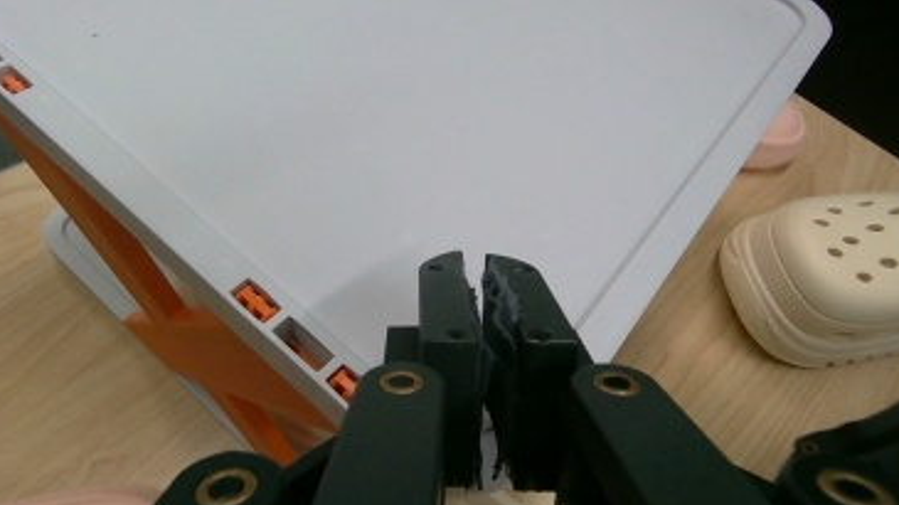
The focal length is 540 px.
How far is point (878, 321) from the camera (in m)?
0.296
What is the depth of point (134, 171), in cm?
10.0
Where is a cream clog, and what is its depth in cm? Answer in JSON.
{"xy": [848, 282], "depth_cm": 28.8}
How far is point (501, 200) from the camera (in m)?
0.123
